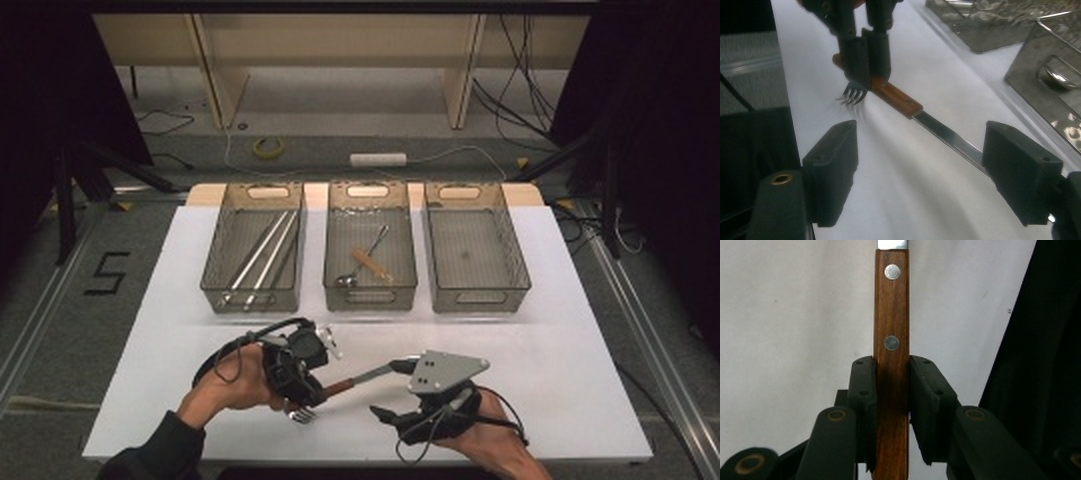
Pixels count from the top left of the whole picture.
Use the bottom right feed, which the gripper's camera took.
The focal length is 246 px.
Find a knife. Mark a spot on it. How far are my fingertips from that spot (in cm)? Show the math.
Where the fingertips would meet: at (891, 376), depth ≈ 11.4 cm
Knife: at (892, 364), depth ≈ 8.8 cm
Forward = object depth − fingertip depth = 8.8 − 11.4 = -2.6 cm
Right of the fingertips ≈ -0.2 cm
Down from the fingertips ≈ -0.6 cm
Distance = √(forward² + right² + down²) = √((-2.6)² + (-0.2)² + (-0.6)²) = 2.7 cm
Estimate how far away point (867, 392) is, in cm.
7.3
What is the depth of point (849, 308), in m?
0.15
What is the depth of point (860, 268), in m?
0.15
